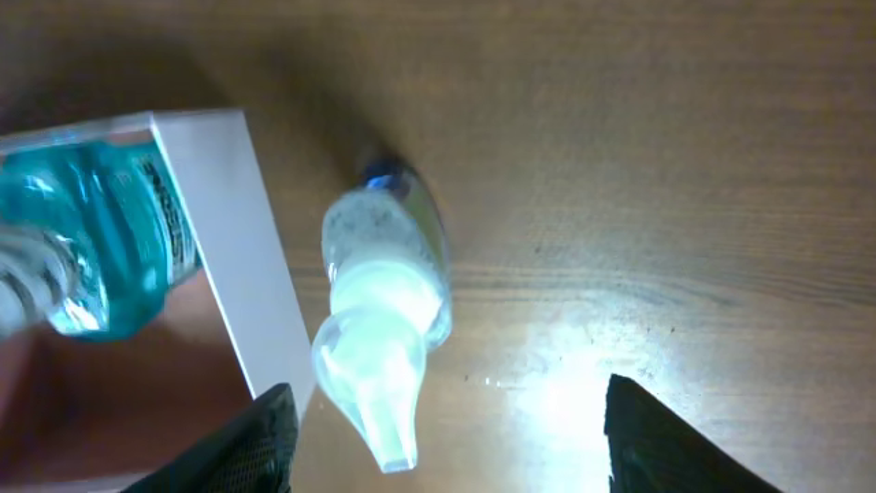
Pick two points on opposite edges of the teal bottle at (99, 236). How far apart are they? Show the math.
Actual size ≈ 7.5 cm
Edges: (99, 143), (99, 340)
Size in pixels = 340 - 143 = 197 px
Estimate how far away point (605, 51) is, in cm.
25.7
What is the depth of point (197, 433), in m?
0.299
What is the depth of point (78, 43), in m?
0.256
